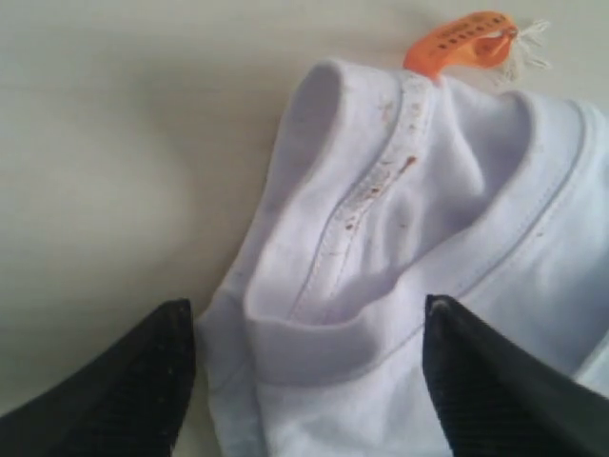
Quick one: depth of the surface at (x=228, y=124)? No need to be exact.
Roughly 14 cm

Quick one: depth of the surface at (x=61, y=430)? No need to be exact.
Roughly 7 cm

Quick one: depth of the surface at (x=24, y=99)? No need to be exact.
Roughly 12 cm

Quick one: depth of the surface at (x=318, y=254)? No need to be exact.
Roughly 13 cm

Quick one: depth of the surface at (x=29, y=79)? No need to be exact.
Roughly 12 cm

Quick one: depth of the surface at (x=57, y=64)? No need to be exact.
Roughly 13 cm

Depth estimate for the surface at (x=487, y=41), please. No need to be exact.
Roughly 16 cm

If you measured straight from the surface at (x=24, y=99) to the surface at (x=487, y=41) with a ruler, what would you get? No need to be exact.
Roughly 15 cm

